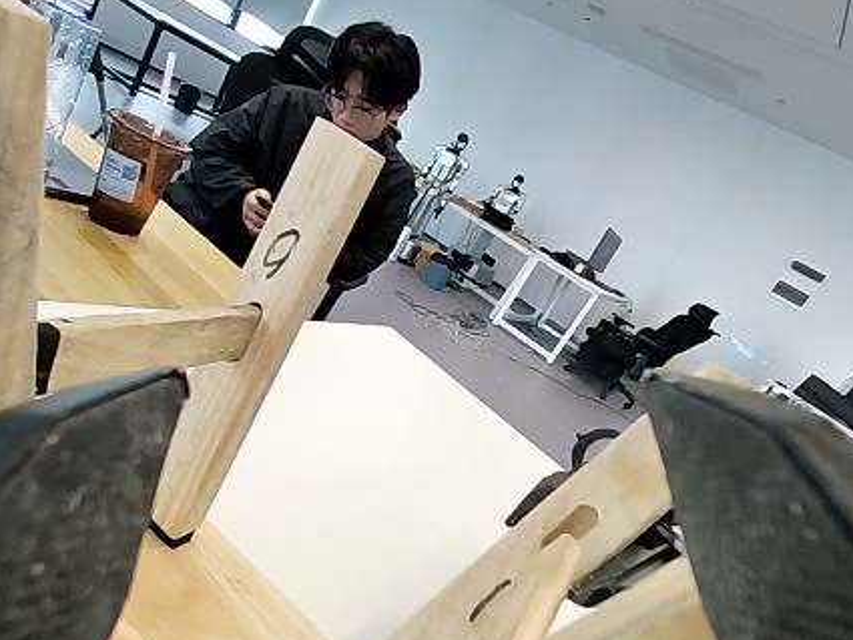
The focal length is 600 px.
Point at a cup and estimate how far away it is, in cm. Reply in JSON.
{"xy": [143, 159], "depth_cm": 67.1}
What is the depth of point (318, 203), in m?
0.256
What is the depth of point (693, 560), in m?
0.081
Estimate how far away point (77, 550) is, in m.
0.065
